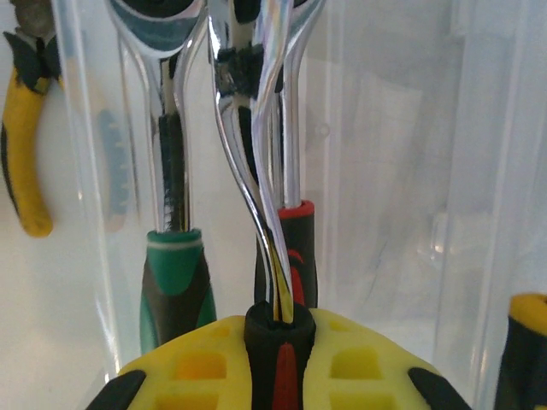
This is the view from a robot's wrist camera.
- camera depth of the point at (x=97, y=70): 16 cm
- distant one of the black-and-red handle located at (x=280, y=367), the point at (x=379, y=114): The point at (x=379, y=114)
